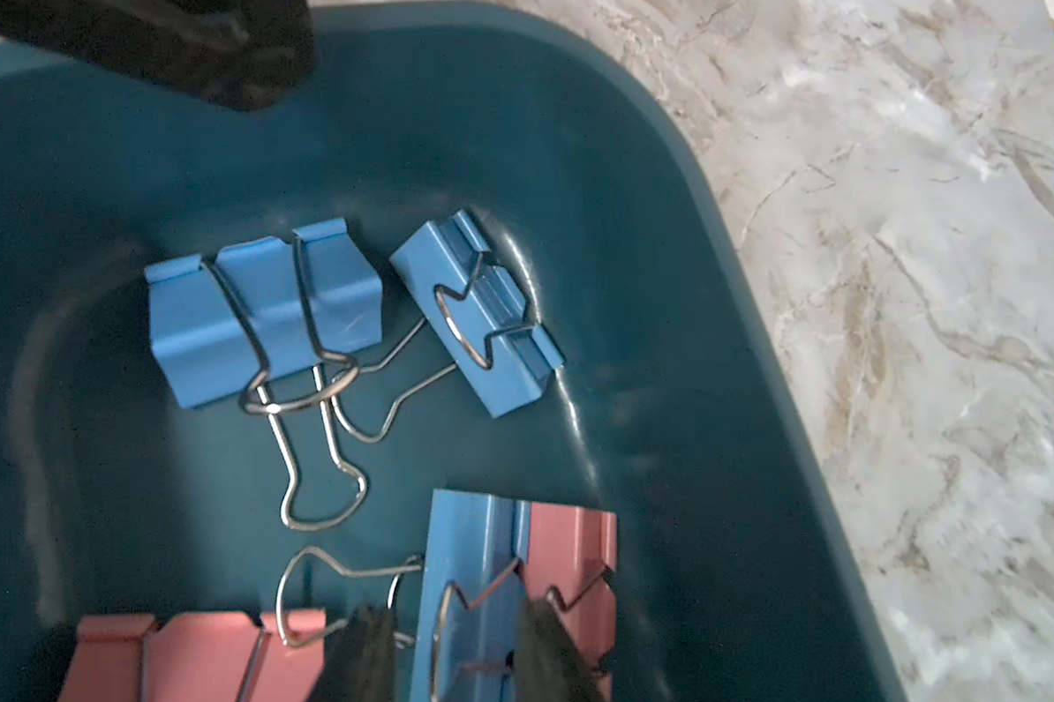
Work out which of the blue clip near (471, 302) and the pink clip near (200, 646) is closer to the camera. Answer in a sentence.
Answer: The pink clip is nearer the lens.
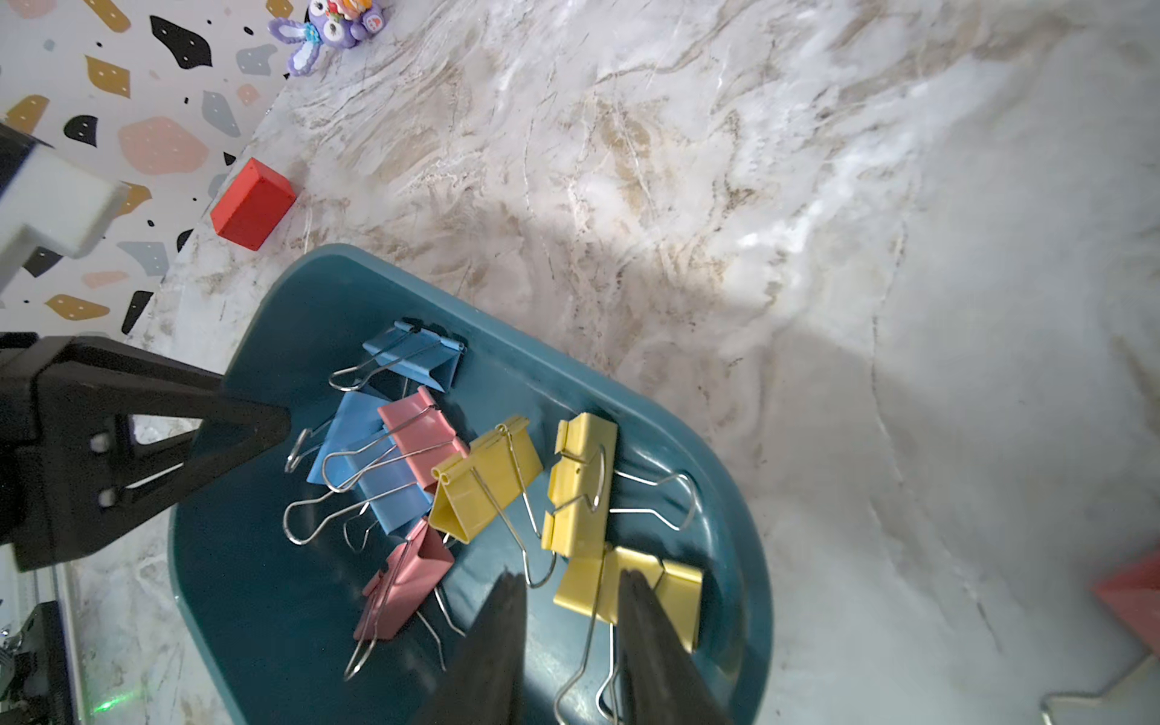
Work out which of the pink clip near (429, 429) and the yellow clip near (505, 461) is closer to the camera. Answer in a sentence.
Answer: The yellow clip is nearer the lens.
